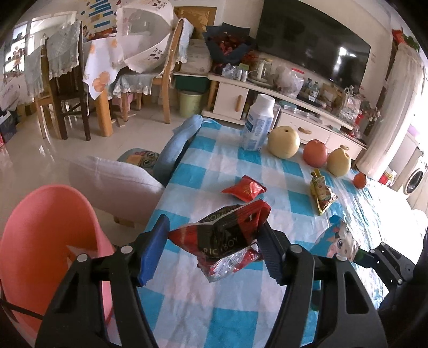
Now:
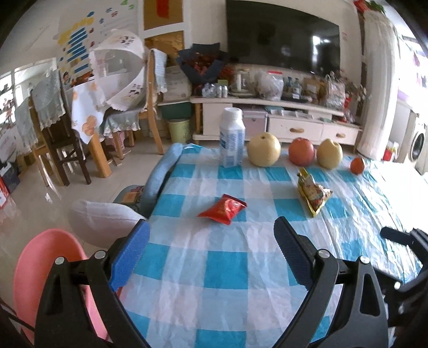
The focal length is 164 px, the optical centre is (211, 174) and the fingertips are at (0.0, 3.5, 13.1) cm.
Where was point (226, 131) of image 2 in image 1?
[256, 115]
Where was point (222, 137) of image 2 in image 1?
[251, 120]
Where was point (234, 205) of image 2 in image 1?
[256, 188]
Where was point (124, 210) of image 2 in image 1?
[140, 173]
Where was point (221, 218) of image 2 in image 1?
[246, 198]
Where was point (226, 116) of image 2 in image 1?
[261, 102]
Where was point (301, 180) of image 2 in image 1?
[314, 179]
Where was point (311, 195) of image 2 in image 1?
[321, 195]
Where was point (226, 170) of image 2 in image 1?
[245, 153]
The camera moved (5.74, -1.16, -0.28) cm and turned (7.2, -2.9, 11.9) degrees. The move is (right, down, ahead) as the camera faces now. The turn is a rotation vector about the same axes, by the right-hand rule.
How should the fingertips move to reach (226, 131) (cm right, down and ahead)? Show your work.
Match in image 1: (256, 115)
Lens distortion: too large to triangulate
Estimated depth ≈ 33.5 cm
Right of the camera ≈ 3.1 cm
Down from the camera ≈ -9.2 cm
Offset = (right, down, depth) - fingertips = (3.1, -9.2, 33.5) - (0.0, 3.5, 13.1) = (3.1, -12.7, 20.4) cm
Between the fingers? no
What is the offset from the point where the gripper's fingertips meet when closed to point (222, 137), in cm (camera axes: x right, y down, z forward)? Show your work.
Match in image 1: (251, 120)
Lens distortion: small
Corrected for the turn = (251, 120) rotated by (-7.2, 2.9, -11.9) degrees = (249, 134)
Parallax in x = 249 - 222 = 27 px
Pixels from centre = 249 - 211 = 38 px
Depth = (focal length * move right - pixels from centre * move ahead) / parallax = (164 * 5.74 - 38 * (-0.28)) / 27 = (941.36 - (-10.64)) / 27 = 952 / 27 = 35.3 cm
Right of the camera ≈ 2.5 cm
Down from the camera ≈ -8.2 cm
Offset = (right, down, depth) - fingertips = (2.5, -8.2, 35.3) - (0.0, 3.5, 13.1) = (2.5, -11.7, 22.2) cm
Between the fingers? no
